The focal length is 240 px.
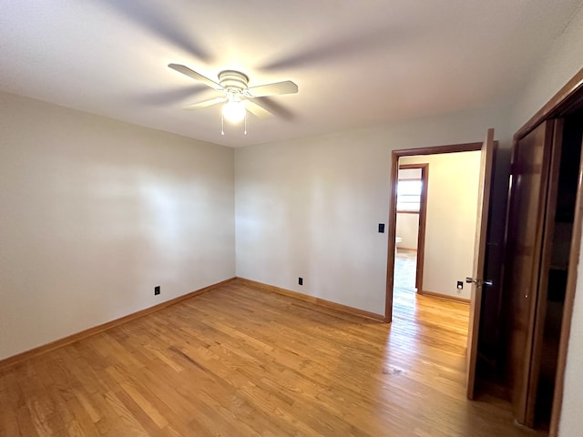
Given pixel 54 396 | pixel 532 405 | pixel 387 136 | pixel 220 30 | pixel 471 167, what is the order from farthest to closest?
1. pixel 471 167
2. pixel 387 136
3. pixel 54 396
4. pixel 532 405
5. pixel 220 30

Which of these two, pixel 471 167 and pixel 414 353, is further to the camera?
pixel 471 167

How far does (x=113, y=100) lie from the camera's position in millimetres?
2094

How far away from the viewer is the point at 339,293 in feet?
10.4

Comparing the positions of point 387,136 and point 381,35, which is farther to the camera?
point 387,136

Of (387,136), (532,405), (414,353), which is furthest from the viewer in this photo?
(387,136)

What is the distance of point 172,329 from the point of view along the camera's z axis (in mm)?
2674

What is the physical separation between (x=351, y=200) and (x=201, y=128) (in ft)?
6.71

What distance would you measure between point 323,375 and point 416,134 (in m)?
2.50

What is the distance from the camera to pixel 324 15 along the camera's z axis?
3.61 ft

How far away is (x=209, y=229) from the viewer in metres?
3.73

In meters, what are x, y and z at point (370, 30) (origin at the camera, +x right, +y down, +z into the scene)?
(0.39, -0.94, 1.19)

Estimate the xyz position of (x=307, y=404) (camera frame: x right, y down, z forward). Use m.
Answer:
(0.11, 1.32, 1.70)

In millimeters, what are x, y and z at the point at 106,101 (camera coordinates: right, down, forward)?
(-1638, -1035, 2117)

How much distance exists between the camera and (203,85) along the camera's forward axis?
180 cm

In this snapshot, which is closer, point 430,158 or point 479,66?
point 479,66

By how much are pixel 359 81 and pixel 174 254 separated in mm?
3000

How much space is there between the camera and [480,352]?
228cm

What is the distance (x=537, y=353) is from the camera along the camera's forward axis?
1.42 meters

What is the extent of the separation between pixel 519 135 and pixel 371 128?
1343 millimetres

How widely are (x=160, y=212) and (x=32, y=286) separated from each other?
1334 millimetres

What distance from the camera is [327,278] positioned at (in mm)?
3266

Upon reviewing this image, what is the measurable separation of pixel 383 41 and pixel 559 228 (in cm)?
155
